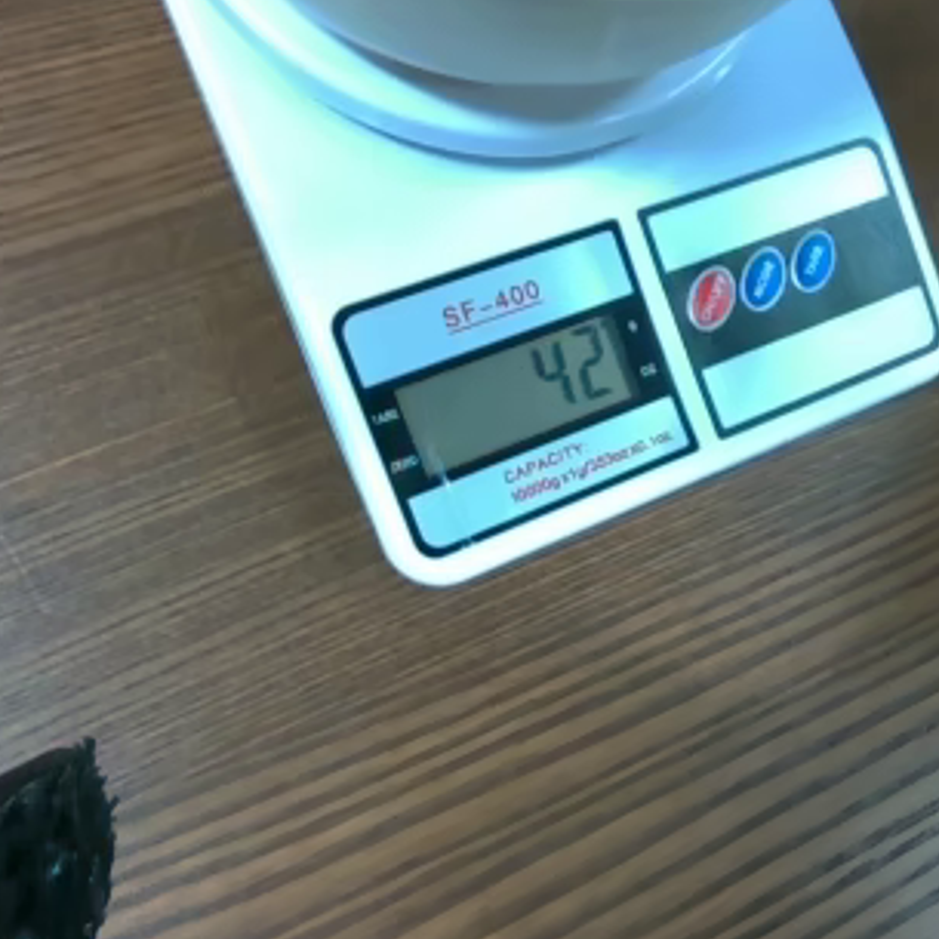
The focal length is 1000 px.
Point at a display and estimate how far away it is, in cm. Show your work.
Location: (543, 383)
Endpoints: (409, 436), (622, 355)
Apparent size = sqrt((622 - 409)^2 + (436 - 355)^2) = 228 px
Physical size: about 5.0 cm
Distance = focal length * physical size / apparent size = 1000 * 5.0 / 228 = 21.9 cm
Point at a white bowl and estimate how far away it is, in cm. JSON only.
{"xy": [466, 13], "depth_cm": 15.1}
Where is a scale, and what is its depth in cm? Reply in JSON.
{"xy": [604, 272], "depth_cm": 22.4}
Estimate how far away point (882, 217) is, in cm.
24.6
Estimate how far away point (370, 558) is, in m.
0.221
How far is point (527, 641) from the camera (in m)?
0.227
